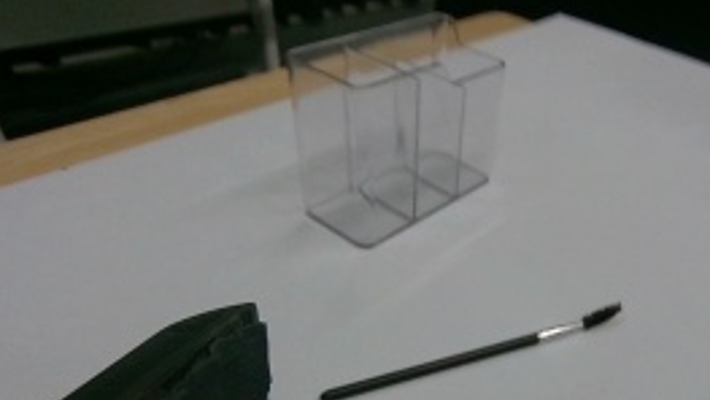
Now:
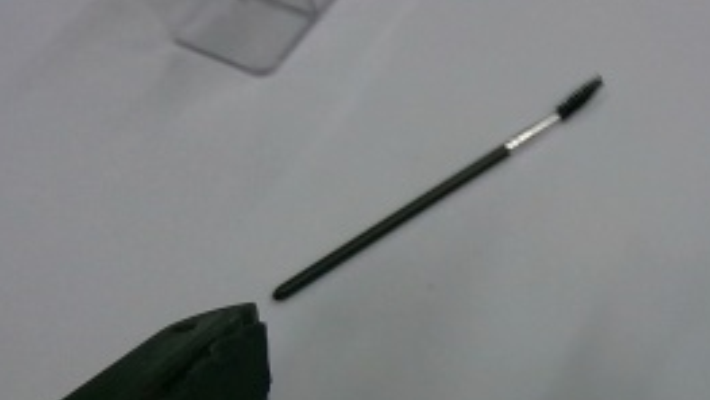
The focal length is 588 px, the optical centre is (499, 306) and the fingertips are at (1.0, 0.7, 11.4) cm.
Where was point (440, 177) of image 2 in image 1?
[479, 344]
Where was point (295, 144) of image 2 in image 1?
[373, 298]
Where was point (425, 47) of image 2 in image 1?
[490, 257]
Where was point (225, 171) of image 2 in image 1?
[312, 304]
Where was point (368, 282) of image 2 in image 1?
out of view
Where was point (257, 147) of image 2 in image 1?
[343, 293]
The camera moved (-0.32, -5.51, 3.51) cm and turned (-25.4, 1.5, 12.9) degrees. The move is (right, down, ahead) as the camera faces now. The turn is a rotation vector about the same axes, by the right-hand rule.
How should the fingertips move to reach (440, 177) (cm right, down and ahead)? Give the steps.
Match in image 1: (479, 344)
Lens distortion: small
Without the rotation = (479, 344) rotated by (25.4, -1.5, -12.9) degrees = (440, 80)
Parallax in y = 80 − 177 = -97 px
Pixels from centre = 80 − 306 = -226 px
Depth = (focal length × move down − pixels from centre × move ahead) ÷ parallax = (588 × (-5.51) − (-226) × 3.51) ÷ (-97) = (-3239.88 − (-793.26)) ÷ (-97) = -2446.62 ÷ (-97) = 25.2 cm
Right of the camera = (x − centre x) × depth ÷ focal length = (440 − 499) × 25.2 ÷ 588 = -2.5 cm
Down from the camera = (y − centre y) × depth ÷ focal length = (177 − 306) × 25.2 ÷ 588 = -5.5 cm
Offset = (right, down, depth) − fingertips = (-2.5, -5.5, 25.2) − (1.0, 0.7, 11.4) = (-3.5, -6.2, 13.8) cm
Between the fingers? no
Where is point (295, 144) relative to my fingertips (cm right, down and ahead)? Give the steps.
Match in image 1: (373, 298)
Lens distortion: small
Without the rotation = (373, 298) rotated by (25.4, -1.5, -12.9) degrees = (313, 54)
Parallax in y = 54 − 144 = -90 px
Pixels from centre = 54 − 306 = -252 px
Depth = (focal length × move down − pixels from centre × move ahead) ÷ parallax = (588 × (-5.51) − (-252) × 3.51) ÷ (-90) = (-3239.88 − (-884.52)) ÷ (-90) = -2355.36 ÷ (-90) = 26.2 cm
Right of the camera = (x − centre x) × depth ÷ focal length = (295 − 499) × 26.2 ÷ 588 = -9.1 cm
Down from the camera = (y − centre y) × depth ÷ focal length = (144 − 306) × 26.2 ÷ 588 = -7.2 cm
Offset = (right, down, depth) − fingertips = (-9.1, -7.2, 26.2) − (1.0, 0.7, 11.4) = (-10.1, -7.9, 14.8) cm
Between the fingers? no
